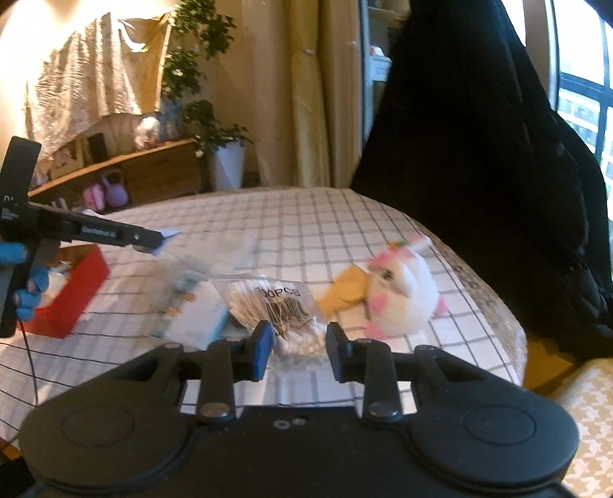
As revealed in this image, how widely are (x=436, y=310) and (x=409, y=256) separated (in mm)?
100

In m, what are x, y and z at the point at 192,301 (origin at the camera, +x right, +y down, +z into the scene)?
(-0.146, 0.052, 0.360)

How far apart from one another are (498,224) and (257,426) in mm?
616

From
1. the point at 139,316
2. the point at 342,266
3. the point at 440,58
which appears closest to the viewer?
the point at 139,316

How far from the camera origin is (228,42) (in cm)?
146.1

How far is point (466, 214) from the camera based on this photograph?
20.80 inches

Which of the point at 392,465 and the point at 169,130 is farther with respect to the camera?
the point at 169,130

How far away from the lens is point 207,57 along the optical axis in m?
1.492

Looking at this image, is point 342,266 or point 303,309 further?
point 342,266

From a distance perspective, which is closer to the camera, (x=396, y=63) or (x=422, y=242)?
(x=422, y=242)

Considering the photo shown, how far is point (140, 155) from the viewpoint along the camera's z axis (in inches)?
60.66

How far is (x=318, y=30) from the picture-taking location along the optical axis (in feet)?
4.205

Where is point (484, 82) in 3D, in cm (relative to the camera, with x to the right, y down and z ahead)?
(40.6, -39.9, 44.0)

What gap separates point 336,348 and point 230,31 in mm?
2105

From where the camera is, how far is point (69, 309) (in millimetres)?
342

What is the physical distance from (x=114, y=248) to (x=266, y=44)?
157.8cm

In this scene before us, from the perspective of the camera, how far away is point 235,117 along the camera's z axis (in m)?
1.813

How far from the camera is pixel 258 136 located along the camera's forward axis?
178.3 centimetres

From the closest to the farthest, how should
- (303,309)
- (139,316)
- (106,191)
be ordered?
(303,309)
(139,316)
(106,191)

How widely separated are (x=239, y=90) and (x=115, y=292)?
71.96 inches

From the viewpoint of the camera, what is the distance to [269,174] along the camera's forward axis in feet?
6.305

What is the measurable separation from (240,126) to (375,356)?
2.072 meters

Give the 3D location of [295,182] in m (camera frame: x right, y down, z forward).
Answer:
(-0.039, -0.533, 1.851)
